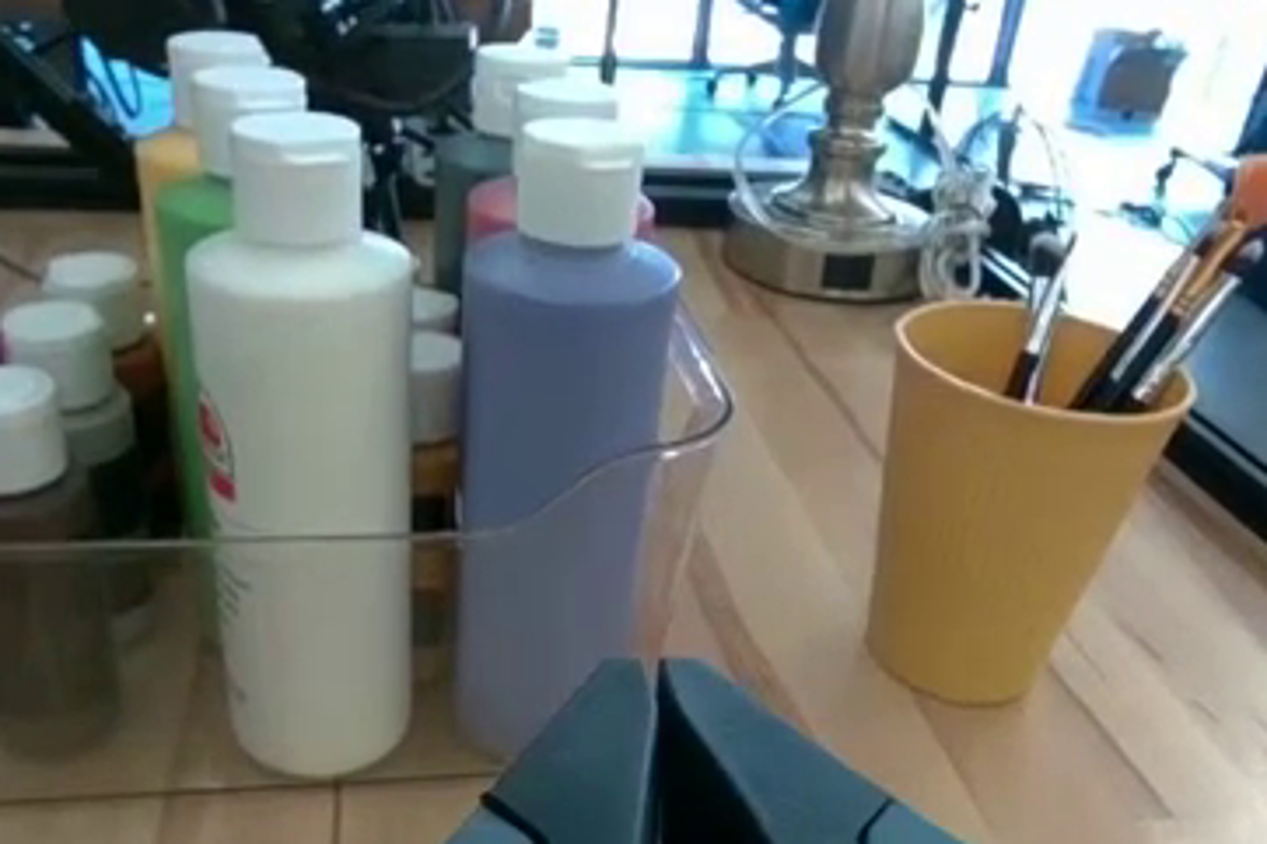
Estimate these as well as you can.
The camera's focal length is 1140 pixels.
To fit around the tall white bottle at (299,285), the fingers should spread 4.5 centimetres.
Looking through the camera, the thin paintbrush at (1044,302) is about 34.1 centimetres away.
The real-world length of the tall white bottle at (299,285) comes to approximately 16.2 centimetres.
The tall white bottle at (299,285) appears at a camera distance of 22.9 centimetres.
